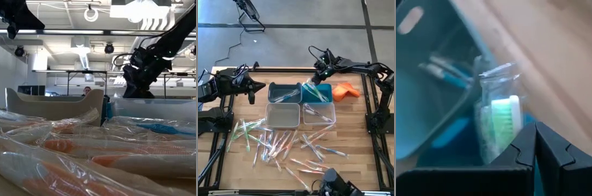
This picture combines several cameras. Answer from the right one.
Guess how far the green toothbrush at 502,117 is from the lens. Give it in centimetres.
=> 13.1 centimeters
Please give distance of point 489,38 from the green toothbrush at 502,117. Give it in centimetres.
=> 16.7 centimeters
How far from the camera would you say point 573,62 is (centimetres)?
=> 17.6 centimeters
